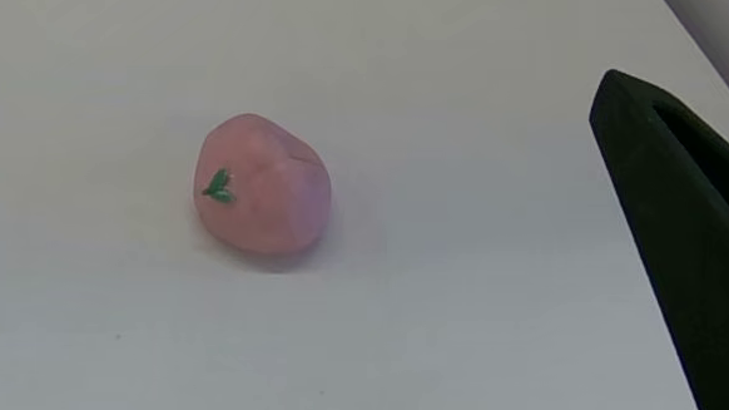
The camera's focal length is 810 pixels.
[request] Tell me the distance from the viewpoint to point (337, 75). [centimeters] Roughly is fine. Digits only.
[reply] 43
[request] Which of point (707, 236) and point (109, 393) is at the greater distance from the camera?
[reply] point (109, 393)
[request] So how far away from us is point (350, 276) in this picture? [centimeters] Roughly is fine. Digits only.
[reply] 33
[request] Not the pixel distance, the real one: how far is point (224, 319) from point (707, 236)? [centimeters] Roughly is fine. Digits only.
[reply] 23
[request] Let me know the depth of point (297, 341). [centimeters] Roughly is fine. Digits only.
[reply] 30
